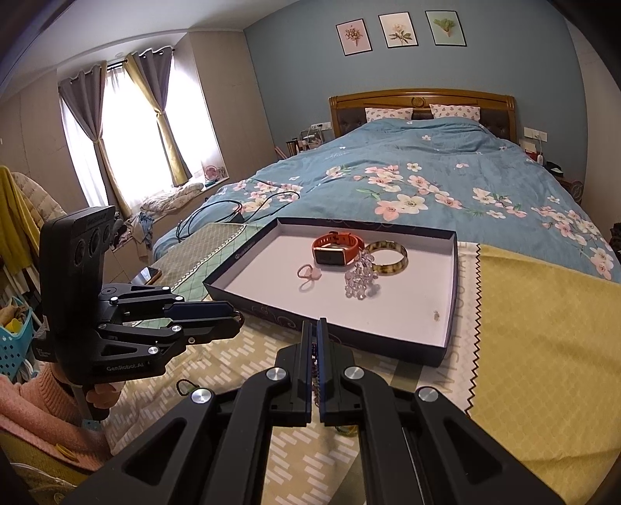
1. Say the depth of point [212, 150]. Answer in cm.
223.0
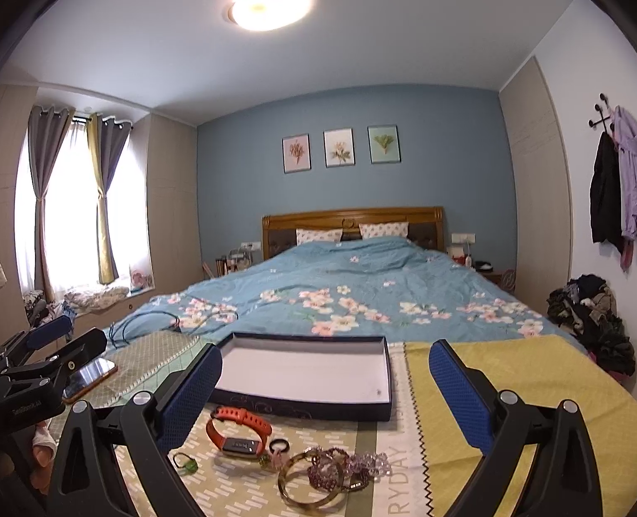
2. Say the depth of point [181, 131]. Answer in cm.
252.8
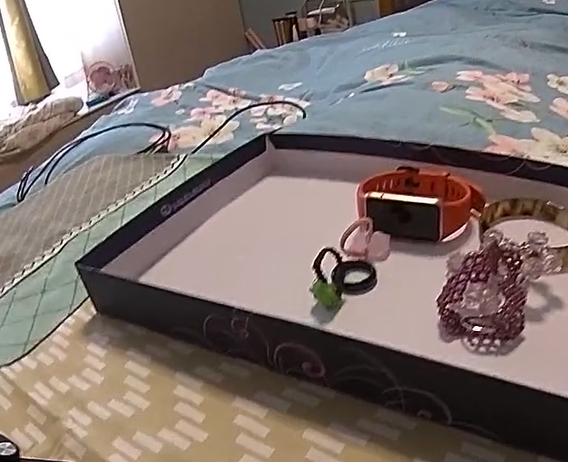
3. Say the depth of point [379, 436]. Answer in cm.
16.6
